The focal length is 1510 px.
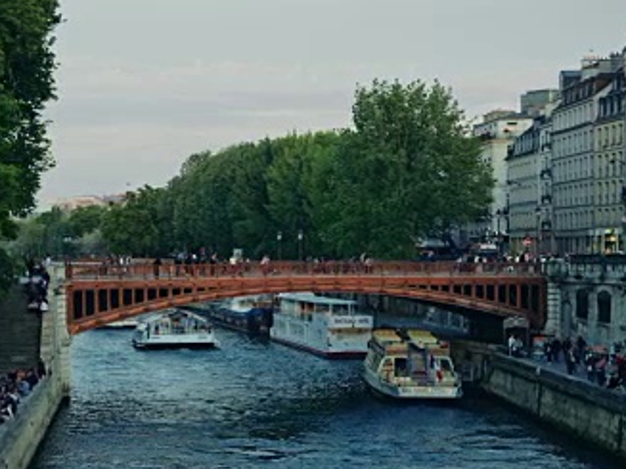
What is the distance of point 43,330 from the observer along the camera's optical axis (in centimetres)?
6111

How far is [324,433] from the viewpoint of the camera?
178 ft

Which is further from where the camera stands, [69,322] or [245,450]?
[69,322]

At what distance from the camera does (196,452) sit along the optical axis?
49.3m

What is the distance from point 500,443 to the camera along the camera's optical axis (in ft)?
170

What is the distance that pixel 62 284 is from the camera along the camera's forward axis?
6518cm

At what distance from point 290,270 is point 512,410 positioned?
15.0m

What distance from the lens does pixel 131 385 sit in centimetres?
7091

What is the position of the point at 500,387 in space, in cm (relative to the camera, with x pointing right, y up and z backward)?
(803, -657, -6556)

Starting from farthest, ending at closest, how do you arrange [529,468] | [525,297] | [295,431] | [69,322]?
1. [525,297]
2. [69,322]
3. [295,431]
4. [529,468]

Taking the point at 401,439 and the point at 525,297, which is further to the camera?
the point at 525,297

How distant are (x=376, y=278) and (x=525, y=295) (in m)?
10.3

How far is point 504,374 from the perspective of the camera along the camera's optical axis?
65.0 meters

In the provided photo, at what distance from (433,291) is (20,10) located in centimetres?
2775

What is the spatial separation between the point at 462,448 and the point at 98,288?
74.8ft

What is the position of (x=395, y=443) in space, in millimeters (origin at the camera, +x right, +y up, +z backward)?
(2810, -7142, -52047)

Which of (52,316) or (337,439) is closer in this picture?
(337,439)

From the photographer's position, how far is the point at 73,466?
4593 cm

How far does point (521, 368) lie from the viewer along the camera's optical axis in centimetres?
6178

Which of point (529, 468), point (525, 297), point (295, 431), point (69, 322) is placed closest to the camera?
point (529, 468)

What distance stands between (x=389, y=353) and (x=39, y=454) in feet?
69.9

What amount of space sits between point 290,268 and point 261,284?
3.58 metres

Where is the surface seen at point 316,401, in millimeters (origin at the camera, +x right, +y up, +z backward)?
(161, -7140, -65002)
